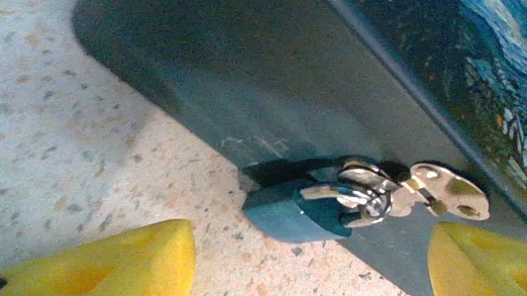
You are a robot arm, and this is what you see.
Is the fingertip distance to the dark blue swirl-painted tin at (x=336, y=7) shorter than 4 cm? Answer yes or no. no
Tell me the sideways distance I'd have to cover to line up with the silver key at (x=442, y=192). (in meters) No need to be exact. right 0.03 m
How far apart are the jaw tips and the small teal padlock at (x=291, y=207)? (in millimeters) 14 mm
